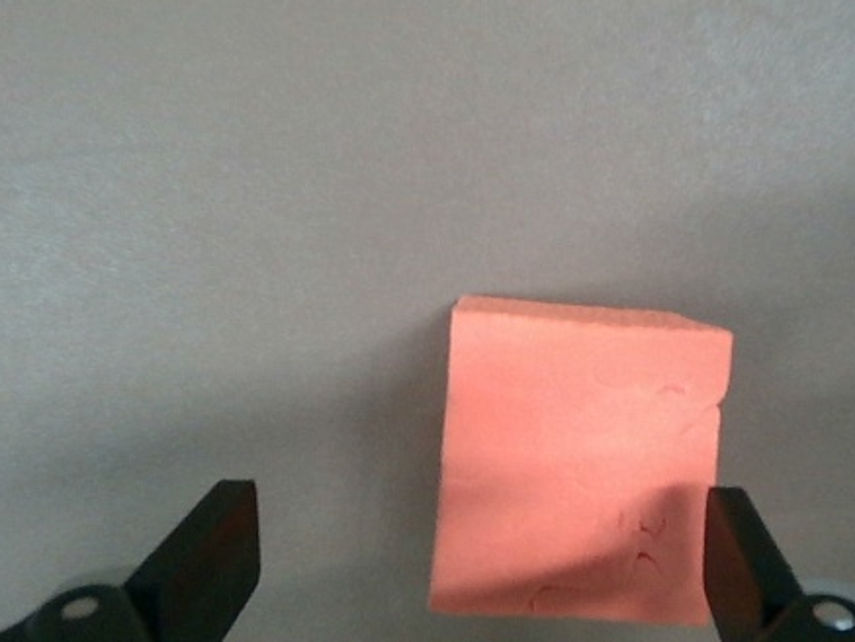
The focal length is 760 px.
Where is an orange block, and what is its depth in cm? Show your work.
Pixel: (584, 410)
Opposite edges: (443, 452), (714, 475)
Apparent size = sqrt((714 - 443)^2 + (475 - 452)^2) = 272 px
Real size: about 5.4 cm
Depth = focal length * real size / apparent size = 760 * 5.4 / 272 = 15.1 cm
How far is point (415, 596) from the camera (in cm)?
21.2
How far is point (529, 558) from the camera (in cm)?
15.0
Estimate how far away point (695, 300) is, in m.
0.214
